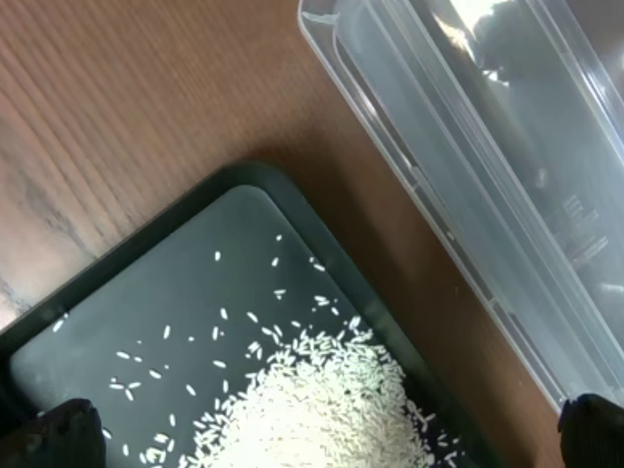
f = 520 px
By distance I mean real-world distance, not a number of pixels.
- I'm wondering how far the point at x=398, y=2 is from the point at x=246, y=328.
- approx. 7.0 inches
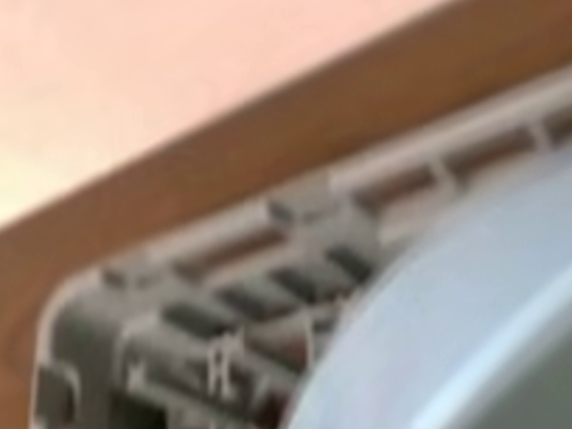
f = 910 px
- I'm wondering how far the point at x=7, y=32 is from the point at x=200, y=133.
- approx. 5.4 inches
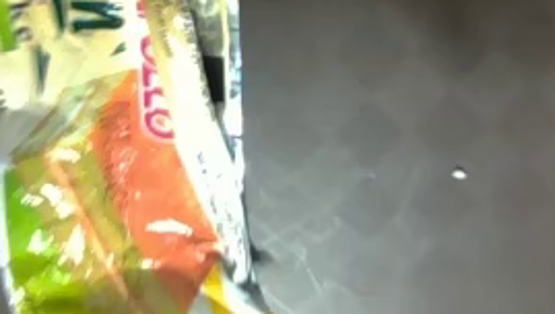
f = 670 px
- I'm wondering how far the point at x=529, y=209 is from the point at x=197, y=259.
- approx. 3.1 inches
